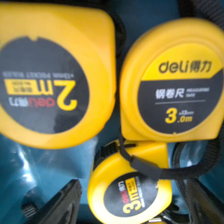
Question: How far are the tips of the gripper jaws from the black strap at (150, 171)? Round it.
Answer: 4 centimeters

